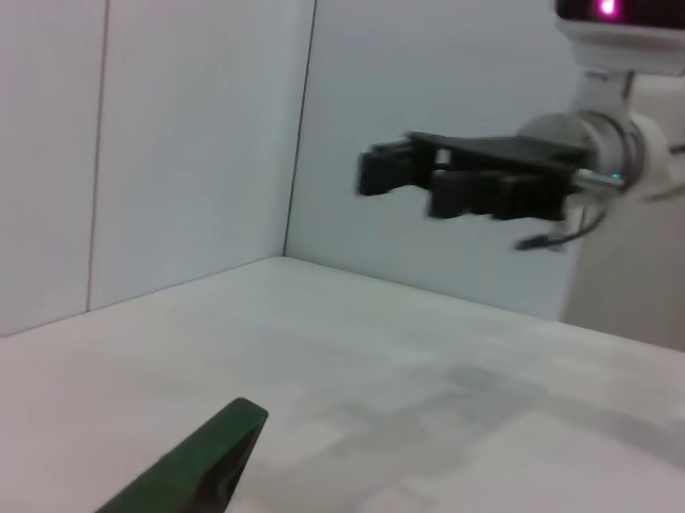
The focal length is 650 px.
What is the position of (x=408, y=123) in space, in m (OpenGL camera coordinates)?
(0.096, 0.180, -0.863)

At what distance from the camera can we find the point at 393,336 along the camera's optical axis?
2.190ft

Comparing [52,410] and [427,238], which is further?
[427,238]

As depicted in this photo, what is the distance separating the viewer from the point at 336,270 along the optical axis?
0.906m

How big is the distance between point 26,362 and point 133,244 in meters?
0.175

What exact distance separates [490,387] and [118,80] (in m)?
0.417

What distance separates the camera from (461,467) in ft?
1.405

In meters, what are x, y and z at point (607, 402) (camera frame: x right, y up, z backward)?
(0.238, -0.126, -0.577)

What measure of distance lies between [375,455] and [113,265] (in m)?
0.322

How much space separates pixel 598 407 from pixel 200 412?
0.338 m

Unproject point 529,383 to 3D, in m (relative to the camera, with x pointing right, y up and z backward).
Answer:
(0.176, -0.112, -0.594)

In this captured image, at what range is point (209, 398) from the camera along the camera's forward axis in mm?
473

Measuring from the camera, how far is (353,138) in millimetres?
896

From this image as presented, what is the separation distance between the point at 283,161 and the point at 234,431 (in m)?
0.655

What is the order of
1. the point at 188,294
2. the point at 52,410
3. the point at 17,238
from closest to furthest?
1. the point at 52,410
2. the point at 17,238
3. the point at 188,294

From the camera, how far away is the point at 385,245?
89.1cm

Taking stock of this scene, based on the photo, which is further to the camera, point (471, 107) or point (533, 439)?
point (471, 107)

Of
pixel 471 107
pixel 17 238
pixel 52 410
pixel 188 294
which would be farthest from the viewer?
pixel 471 107

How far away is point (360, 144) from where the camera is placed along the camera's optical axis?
89.3 cm

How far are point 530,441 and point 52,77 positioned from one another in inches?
17.66

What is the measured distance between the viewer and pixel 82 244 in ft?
1.863

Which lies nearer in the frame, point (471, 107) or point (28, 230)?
point (28, 230)

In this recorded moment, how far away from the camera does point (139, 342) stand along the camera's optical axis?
554mm
